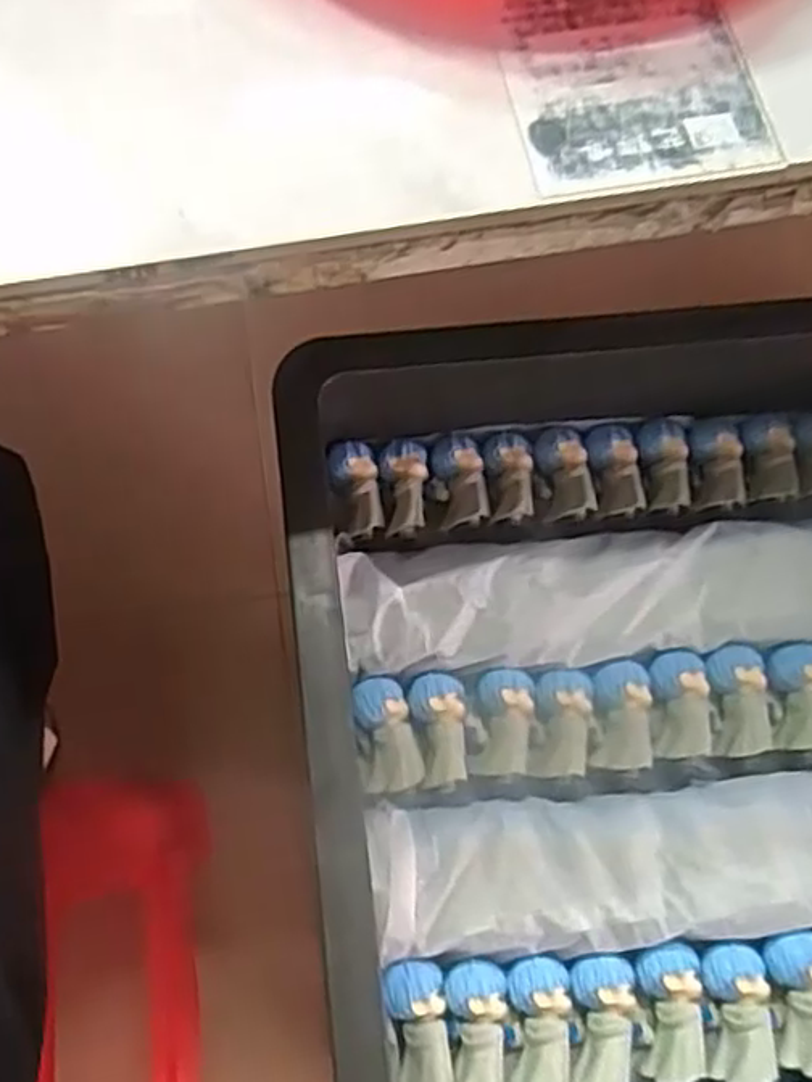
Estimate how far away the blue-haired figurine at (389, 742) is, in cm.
46.3
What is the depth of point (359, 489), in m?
0.489
